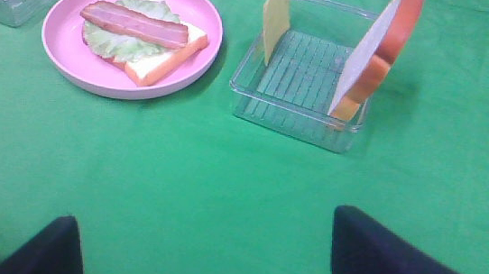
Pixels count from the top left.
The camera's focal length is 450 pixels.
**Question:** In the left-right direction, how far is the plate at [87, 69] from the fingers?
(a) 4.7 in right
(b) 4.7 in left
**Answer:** (b) 4.7 in left

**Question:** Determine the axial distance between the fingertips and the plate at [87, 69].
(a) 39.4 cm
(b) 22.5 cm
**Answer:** (a) 39.4 cm

